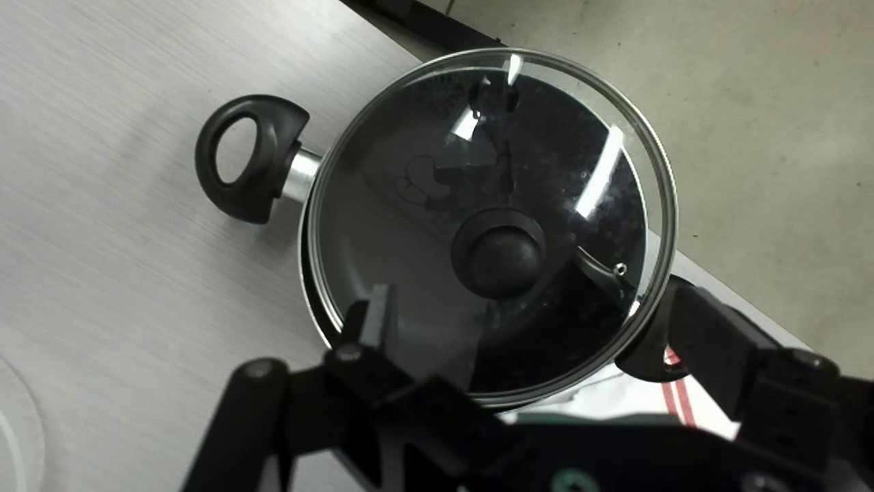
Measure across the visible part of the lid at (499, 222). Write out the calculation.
True size ≈ 24.3 cm
Opposite edges: (348, 128), (648, 314)
Apparent size = sqrt((648 - 348)^2 + (314 - 128)^2) = 353 px
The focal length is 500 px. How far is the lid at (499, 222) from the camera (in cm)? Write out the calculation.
Depth = focal length * true size / apparent size = 500 * 24.3 / 353 = 34.4 cm
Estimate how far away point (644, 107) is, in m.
1.386
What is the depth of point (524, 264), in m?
0.285
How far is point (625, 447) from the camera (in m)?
0.090
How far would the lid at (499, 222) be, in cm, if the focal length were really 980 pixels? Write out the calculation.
Depth = focal length * true size / apparent size = 980 * 24.3 / 353 = 67.5 cm
